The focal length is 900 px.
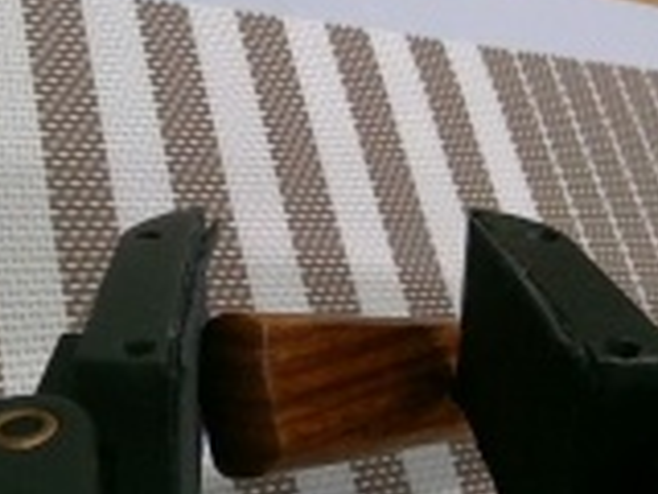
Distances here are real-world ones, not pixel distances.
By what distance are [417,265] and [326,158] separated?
0.094 feet

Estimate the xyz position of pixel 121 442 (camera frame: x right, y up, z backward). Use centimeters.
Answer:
(-1.8, -1.6, -7.4)

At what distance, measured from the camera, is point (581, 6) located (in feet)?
0.849

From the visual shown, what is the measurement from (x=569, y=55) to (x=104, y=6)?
13.1 cm

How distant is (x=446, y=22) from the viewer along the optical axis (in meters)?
0.224

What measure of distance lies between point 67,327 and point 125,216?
2.4 cm

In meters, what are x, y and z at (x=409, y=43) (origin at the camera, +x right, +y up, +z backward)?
(0.018, 0.048, -0.212)

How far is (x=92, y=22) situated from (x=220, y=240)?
0.049 meters

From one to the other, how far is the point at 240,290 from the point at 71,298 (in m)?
0.031

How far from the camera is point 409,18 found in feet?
0.711

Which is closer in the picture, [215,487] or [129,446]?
[129,446]

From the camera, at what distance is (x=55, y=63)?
6.29 inches

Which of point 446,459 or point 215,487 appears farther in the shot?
point 446,459

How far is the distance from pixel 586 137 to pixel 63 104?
135mm

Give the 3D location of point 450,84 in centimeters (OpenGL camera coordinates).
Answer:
(2.8, 3.8, -21.3)

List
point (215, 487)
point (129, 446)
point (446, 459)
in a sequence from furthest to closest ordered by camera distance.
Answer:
point (446, 459)
point (215, 487)
point (129, 446)

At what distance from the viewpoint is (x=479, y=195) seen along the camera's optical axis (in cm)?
20.2

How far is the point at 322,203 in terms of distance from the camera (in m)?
0.178

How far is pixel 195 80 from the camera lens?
0.573ft

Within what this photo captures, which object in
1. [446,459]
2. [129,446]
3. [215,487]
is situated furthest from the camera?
[446,459]

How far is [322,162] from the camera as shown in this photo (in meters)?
0.183

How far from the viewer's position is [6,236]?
5.56 inches
